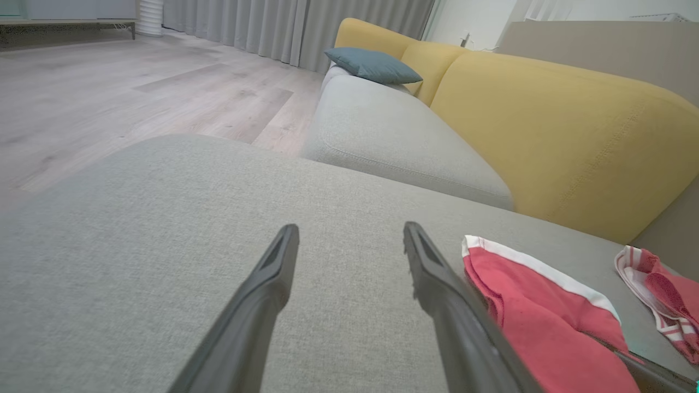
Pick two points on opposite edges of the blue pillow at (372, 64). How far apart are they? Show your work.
Physical span: about 65.8 cm
Endpoints: (326, 50), (421, 80)
Apparent span = sqrt((421 - 326)^2 + (80 - 50)^2) = 100 px
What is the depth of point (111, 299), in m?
0.171
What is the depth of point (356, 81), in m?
1.311
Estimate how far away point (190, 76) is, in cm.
182.6
